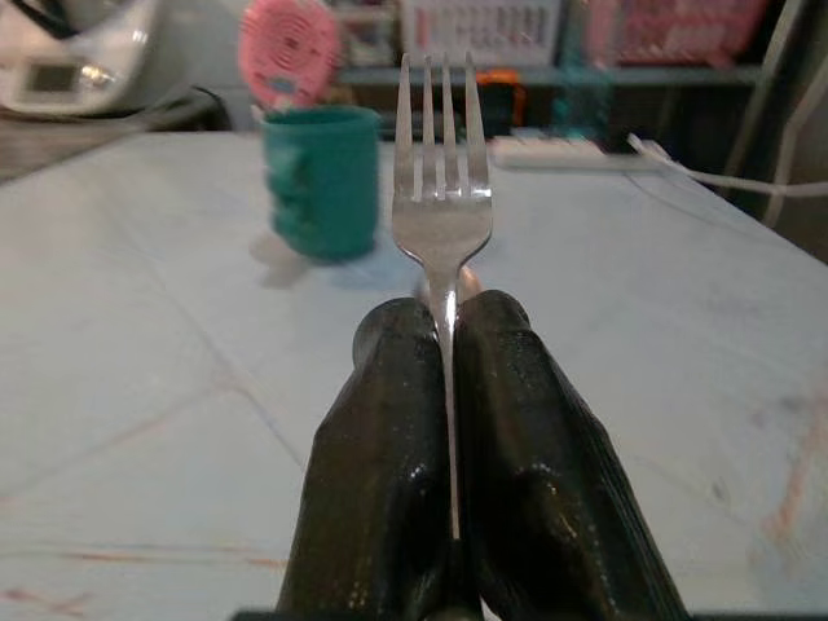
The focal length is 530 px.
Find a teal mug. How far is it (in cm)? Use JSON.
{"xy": [320, 149], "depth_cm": 31.7}
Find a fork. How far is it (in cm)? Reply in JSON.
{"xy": [441, 227], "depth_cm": 12.1}
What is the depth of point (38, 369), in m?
0.261
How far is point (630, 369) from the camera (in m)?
0.261
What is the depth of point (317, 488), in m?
0.058
